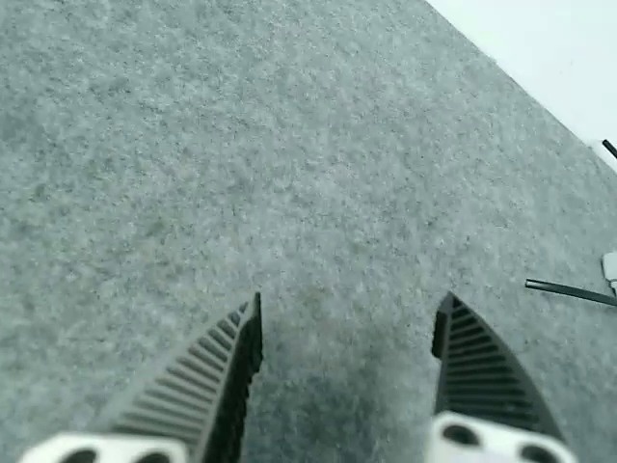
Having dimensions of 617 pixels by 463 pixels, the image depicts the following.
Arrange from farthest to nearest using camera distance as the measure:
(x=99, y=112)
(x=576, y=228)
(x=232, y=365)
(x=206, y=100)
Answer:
(x=576, y=228) → (x=206, y=100) → (x=99, y=112) → (x=232, y=365)

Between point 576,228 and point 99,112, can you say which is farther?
point 576,228

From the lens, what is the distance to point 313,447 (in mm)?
174

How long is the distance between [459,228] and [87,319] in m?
0.21

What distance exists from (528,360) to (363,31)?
249mm

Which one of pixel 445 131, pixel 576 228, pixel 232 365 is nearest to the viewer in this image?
pixel 232 365

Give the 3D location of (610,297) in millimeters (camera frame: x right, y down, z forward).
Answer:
(190, 41, 272)

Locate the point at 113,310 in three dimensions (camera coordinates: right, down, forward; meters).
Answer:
(-0.072, 0.029, 0.163)

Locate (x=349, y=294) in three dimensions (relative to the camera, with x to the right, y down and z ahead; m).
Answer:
(0.021, 0.031, 0.214)

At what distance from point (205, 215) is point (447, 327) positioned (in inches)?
4.99

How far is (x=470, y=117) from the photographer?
34.2 centimetres

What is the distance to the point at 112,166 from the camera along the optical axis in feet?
0.61

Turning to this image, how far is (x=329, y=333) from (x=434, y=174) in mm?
143

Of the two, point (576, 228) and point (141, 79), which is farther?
point (576, 228)

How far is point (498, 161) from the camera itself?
0.33 meters

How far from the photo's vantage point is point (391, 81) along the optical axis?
0.31 metres

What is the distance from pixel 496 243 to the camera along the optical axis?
28.6 cm

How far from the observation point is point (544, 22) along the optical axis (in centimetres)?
37.0

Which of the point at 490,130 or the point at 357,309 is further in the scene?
the point at 490,130

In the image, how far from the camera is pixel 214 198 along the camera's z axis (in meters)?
0.20

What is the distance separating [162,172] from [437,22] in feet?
1.00

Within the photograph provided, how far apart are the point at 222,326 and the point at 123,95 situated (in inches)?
5.79

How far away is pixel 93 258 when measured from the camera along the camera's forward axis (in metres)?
0.17
